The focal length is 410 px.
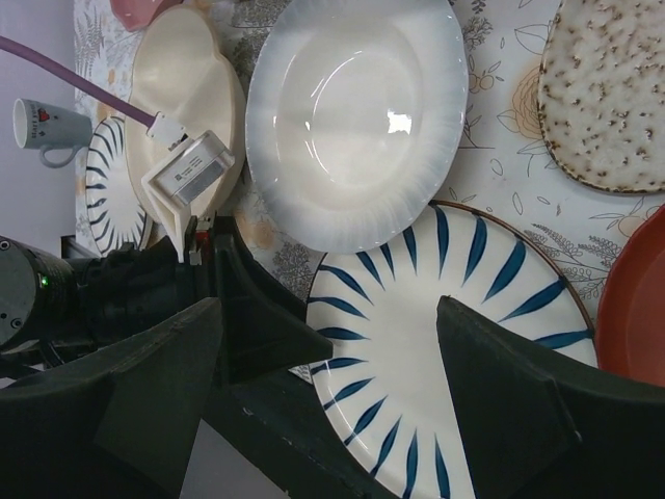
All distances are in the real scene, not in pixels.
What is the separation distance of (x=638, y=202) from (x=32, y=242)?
854 mm

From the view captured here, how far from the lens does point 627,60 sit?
0.188m

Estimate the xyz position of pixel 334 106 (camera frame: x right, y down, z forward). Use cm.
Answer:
(0.1, -10.8, 29.8)

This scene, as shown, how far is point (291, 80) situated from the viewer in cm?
30.4

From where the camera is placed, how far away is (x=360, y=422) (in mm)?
308

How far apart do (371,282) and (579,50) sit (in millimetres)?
179

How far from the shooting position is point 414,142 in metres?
0.254

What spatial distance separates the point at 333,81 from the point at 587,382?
271 mm

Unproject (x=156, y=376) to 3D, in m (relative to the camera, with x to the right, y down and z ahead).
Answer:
(-0.041, 0.028, 0.094)

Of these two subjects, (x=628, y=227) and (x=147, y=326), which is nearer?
(x=628, y=227)

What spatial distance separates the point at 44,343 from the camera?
22.0 cm

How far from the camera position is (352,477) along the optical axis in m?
0.330

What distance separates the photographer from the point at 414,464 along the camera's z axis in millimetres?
280

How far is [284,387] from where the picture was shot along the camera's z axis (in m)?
0.377

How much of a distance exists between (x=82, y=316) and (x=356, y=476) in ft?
0.776

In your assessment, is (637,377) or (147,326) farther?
(147,326)
